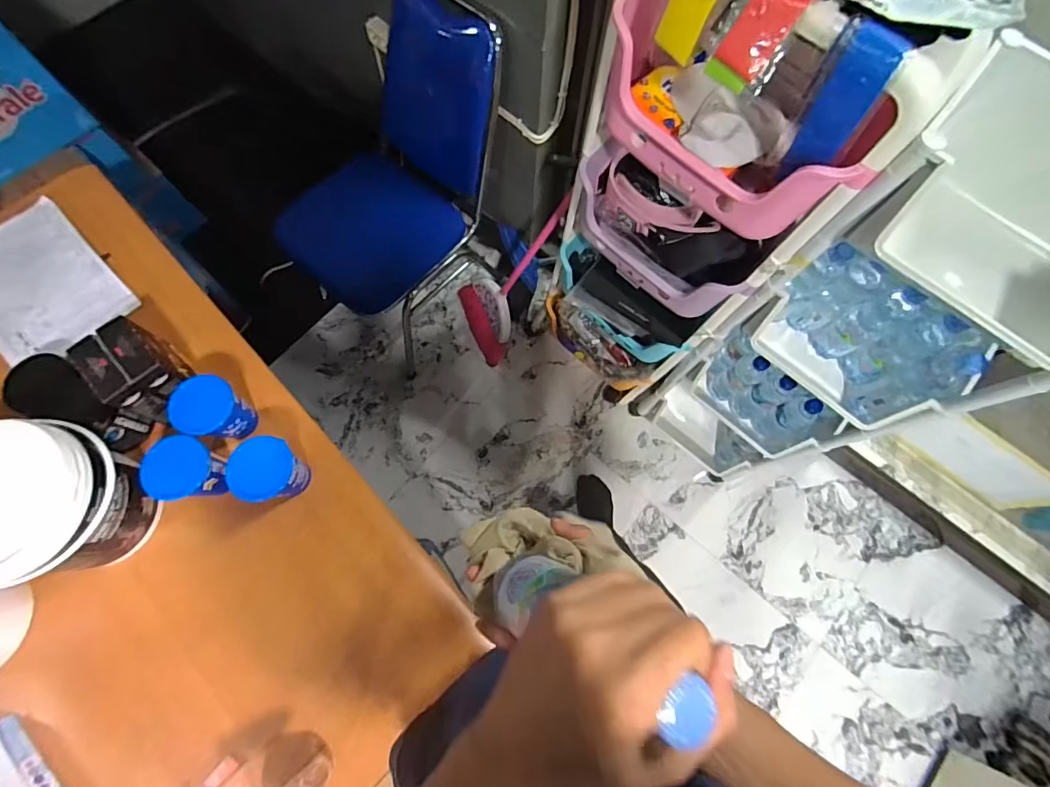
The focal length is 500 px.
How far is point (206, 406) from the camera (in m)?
0.747
